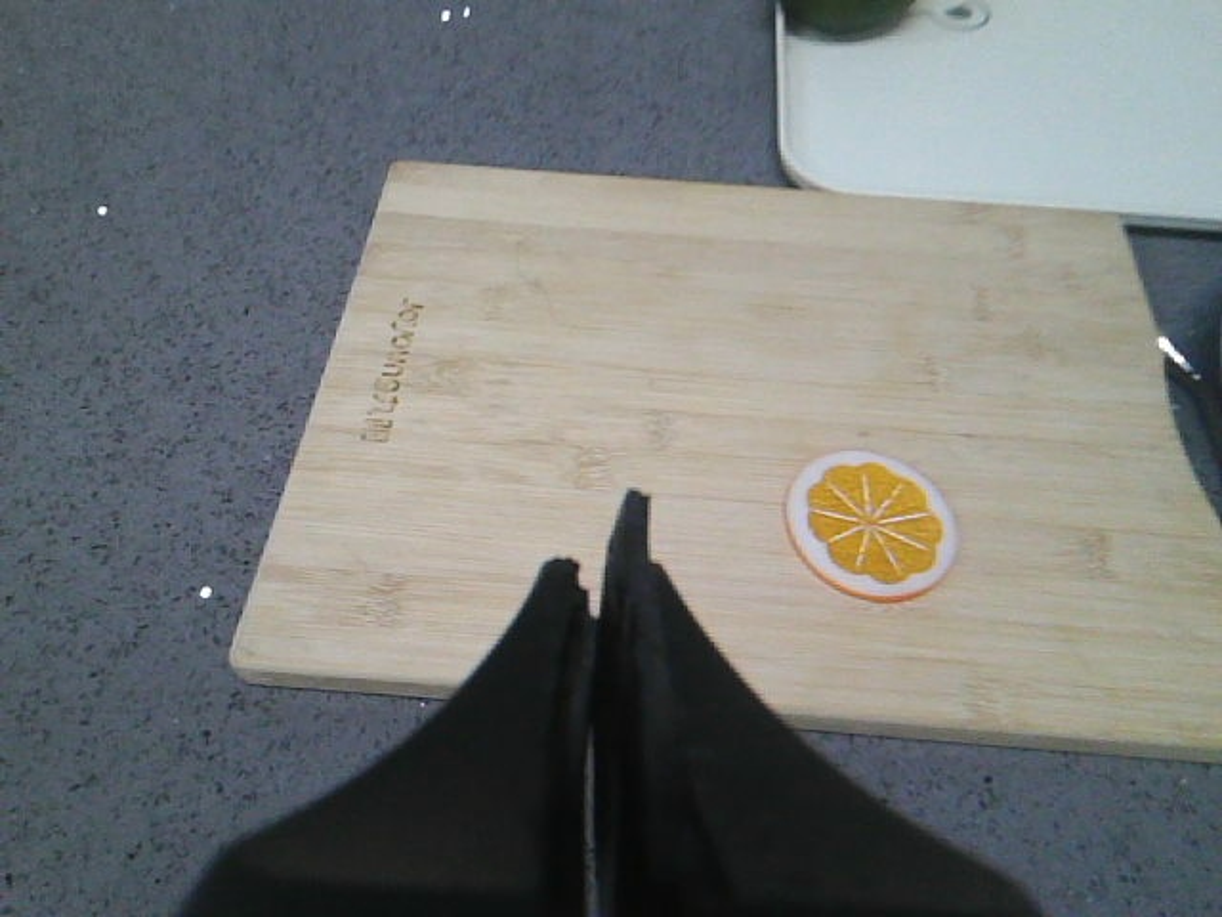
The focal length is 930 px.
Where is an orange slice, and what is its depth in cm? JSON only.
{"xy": [871, 524], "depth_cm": 32.1}
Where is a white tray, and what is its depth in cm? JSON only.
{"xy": [1083, 104], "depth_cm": 49.0}
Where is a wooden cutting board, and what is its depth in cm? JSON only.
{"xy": [558, 342], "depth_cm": 36.9}
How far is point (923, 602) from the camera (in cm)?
30.9
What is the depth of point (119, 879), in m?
0.27
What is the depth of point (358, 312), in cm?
37.4
